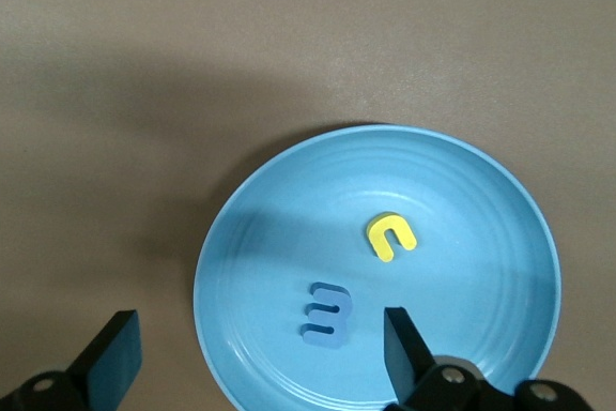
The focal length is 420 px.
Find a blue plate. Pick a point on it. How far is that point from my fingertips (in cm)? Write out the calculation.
Where the fingertips would meet: pixel (262, 314), depth ≈ 16.4 cm
Blue plate: pixel (478, 282), depth ≈ 23.7 cm
Forward = object depth - fingertip depth = 23.7 - 16.4 = 7.3 cm
Right of the fingertips ≈ 11.9 cm
Down from the fingertips ≈ 0.9 cm
Distance = √(forward² + right² + down²) = √(7.3² + 11.9² + 0.9²) = 14.0 cm
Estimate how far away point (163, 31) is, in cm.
22.2
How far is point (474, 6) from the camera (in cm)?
22.0
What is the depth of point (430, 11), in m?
0.220
